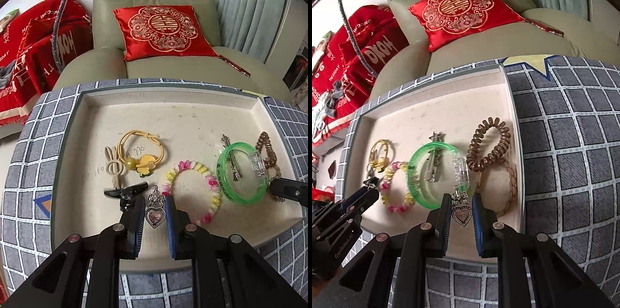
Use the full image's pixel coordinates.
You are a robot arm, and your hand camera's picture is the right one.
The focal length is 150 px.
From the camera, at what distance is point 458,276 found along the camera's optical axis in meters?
0.12

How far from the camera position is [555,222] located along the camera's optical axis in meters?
0.11

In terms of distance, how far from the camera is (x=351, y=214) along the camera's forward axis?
116mm

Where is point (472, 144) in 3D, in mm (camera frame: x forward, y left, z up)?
(153, -6, 10)

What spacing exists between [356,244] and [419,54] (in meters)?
0.66

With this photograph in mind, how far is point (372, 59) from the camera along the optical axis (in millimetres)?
572

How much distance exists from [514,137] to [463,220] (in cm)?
9.5

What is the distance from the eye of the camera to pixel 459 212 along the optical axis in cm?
12.0

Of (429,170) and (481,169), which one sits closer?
(481,169)

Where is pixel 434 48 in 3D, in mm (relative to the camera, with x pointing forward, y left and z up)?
(475, 123, 437)

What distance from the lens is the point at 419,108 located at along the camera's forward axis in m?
0.22

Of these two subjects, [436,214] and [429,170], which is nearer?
[436,214]

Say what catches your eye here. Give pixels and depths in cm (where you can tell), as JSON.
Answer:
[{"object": "braided brown bracelet", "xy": [508, 185]}, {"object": "matching heart earring", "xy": [462, 214], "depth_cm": 12.0}, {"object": "silver hair pin", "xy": [435, 163], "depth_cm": 17.2}, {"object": "green bangle", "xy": [434, 175]}, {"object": "brown spiral hair tie", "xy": [489, 144]}, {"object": "grey checked cloth", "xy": [583, 147], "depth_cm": 12.2}]

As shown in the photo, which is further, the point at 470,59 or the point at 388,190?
the point at 470,59

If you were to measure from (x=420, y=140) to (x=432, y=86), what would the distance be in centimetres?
8.1

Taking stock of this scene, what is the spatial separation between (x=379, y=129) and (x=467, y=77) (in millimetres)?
191

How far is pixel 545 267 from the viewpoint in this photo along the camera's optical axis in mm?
41

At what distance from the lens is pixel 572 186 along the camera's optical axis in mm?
117
